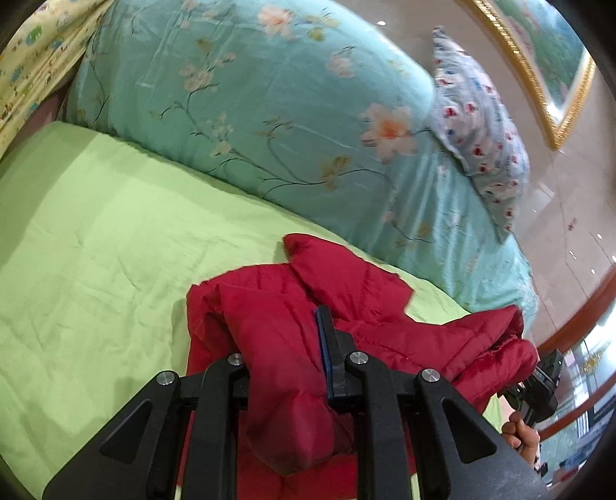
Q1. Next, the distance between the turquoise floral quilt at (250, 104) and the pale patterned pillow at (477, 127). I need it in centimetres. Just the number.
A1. 43.3

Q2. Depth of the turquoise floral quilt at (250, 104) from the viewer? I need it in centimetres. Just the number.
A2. 28.7

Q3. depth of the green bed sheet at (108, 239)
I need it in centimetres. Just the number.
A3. 22.5

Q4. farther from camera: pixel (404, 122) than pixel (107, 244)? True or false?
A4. true

